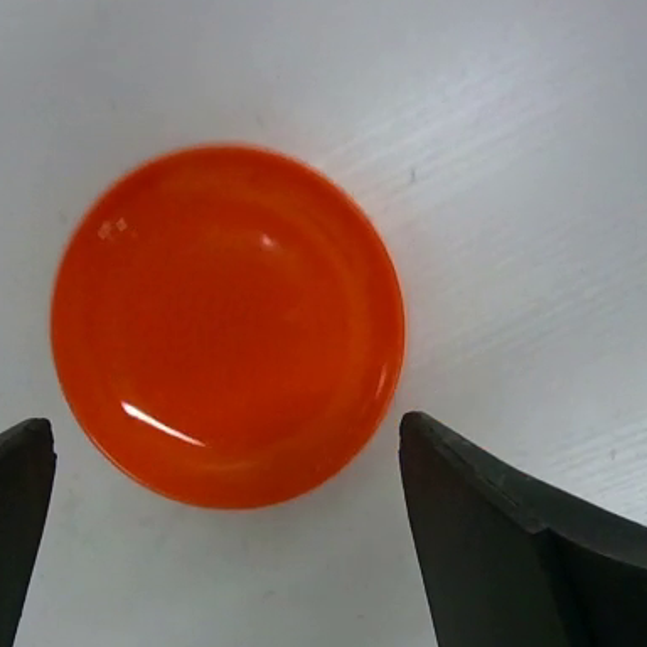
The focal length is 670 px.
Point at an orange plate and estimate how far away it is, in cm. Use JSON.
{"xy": [229, 305], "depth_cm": 27.6}
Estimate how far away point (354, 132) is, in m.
0.261
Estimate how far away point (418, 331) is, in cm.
26.5
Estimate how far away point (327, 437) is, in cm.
26.8
